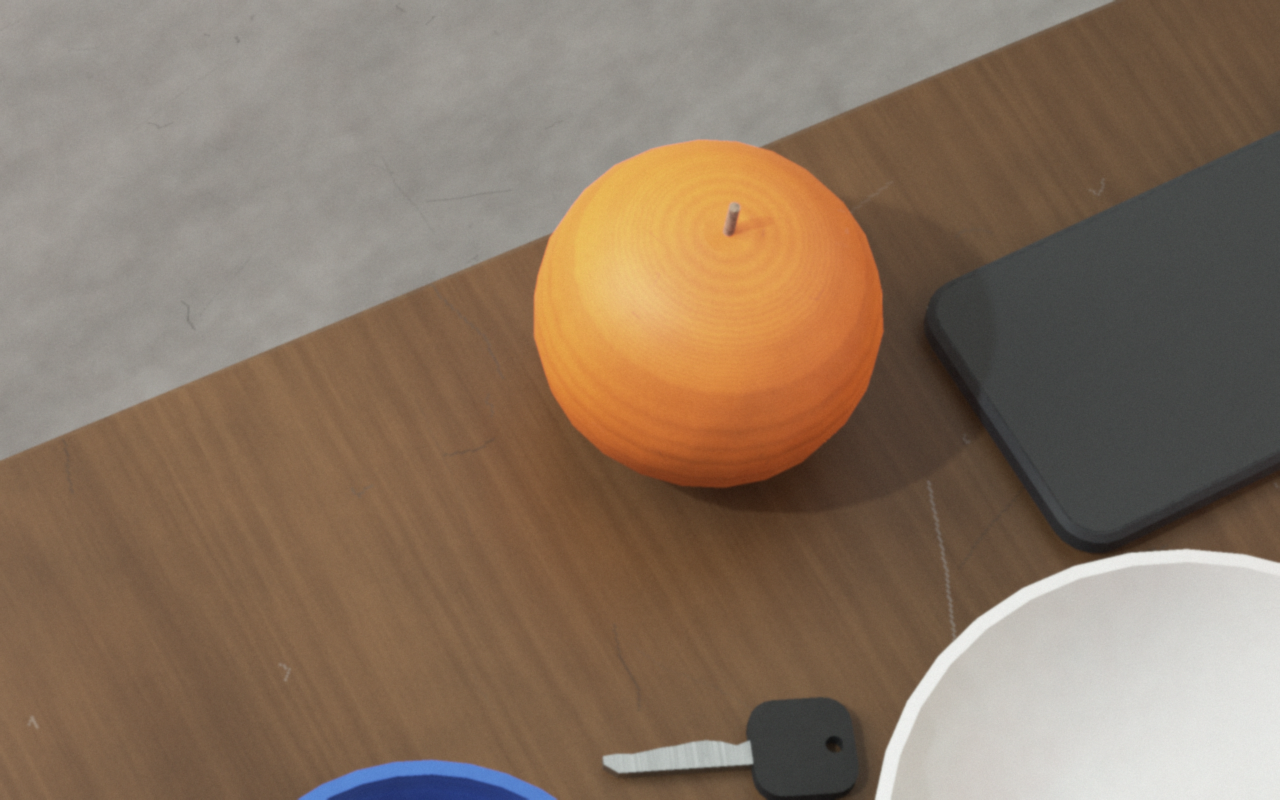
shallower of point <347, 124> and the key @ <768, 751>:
the key @ <768, 751>
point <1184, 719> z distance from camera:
1.03 metres
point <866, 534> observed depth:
1.05 metres
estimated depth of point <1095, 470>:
1.05 metres
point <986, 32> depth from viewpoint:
1.69 metres
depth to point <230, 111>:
1.46 metres
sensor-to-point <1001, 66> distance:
1.11 metres
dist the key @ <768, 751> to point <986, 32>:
0.71 metres
